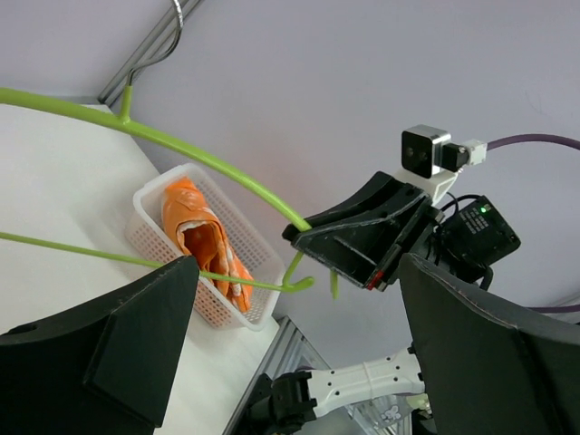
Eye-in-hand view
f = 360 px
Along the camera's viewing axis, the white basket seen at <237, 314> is 649 millimetres out.
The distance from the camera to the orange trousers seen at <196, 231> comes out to 668 millimetres.
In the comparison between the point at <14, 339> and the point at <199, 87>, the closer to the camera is the point at <14, 339>.
